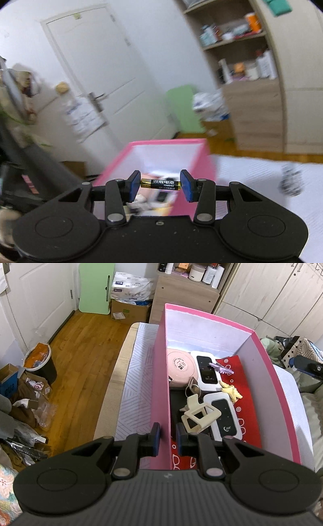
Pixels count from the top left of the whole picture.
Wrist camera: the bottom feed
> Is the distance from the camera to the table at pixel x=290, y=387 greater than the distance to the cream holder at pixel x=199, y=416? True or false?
true
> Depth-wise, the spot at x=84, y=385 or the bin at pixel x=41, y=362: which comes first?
bin at pixel x=41, y=362
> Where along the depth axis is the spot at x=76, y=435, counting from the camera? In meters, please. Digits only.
0.854
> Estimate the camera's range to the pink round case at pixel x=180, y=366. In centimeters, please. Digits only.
27.2
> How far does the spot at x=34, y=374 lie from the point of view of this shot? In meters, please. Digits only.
0.790
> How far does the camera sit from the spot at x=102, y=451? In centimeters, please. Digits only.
7.7
